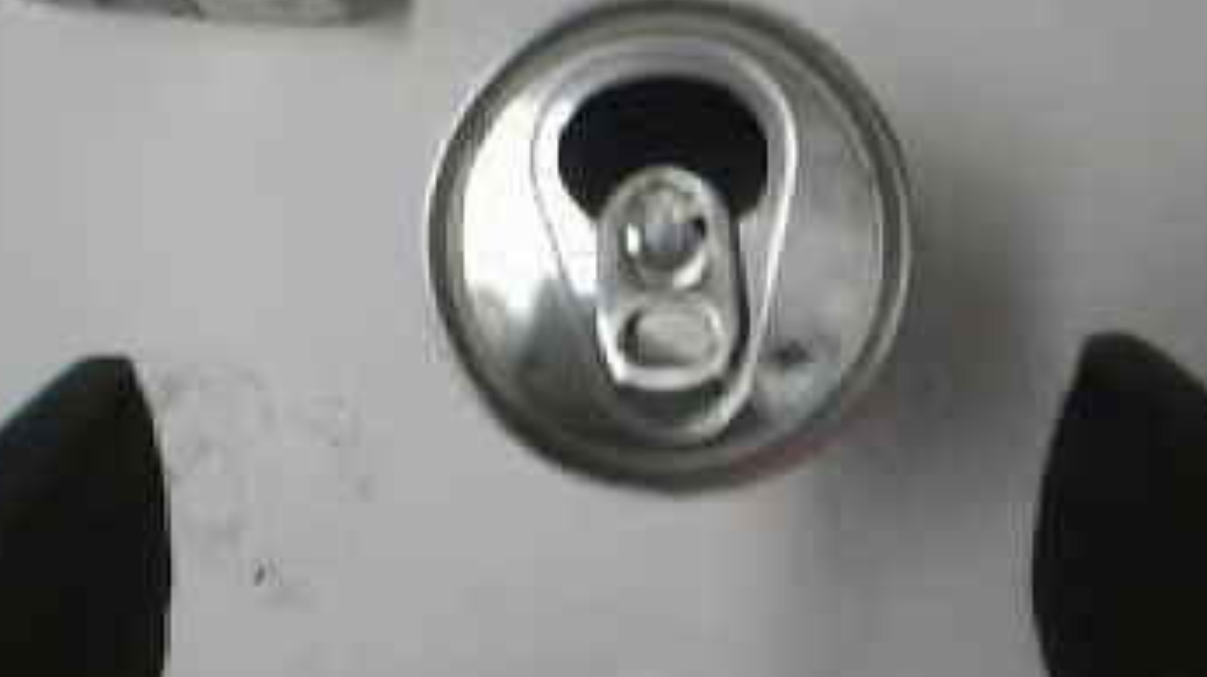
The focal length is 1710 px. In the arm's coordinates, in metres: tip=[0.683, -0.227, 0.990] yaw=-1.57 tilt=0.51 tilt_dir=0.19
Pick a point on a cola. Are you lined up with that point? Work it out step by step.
Cola: pixel (668, 235)
Where the gripper would land: (655, 417)
Error right in the image ≈ 0.001 m
Error up in the image ≈ 0.019 m
Image right, in the arm's axes = (cos(yaw), sin(yaw)) = (cos(-1.57), sin(-1.57)) = (0.001, -1.000)
Image up, in the arm's axes = (-sin(yaw), cos(yaw)) = (1.000, 0.001)
Move = error right × image right + error up × image up = 0.001 × (0.001, -1.000) + 0.019 × (1.000, 0.001) = (0.019, -0.001) m
Goal = tip + move = (0.683, -0.227) + (0.019, -0.001) = (0.702, -0.228) m
Distance to move = √(0.019² + (-0.001)²) = 0.019 m
Lined up (within 0.02 m)? 0.019 < 0.02, so yes
